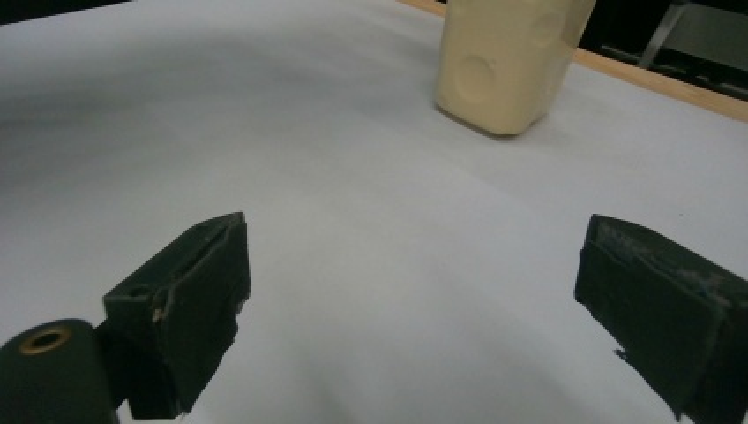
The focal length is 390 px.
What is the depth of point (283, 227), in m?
0.225
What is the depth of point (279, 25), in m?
0.427
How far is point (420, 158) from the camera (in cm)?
27.5
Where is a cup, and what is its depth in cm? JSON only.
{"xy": [508, 62], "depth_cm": 25.0}
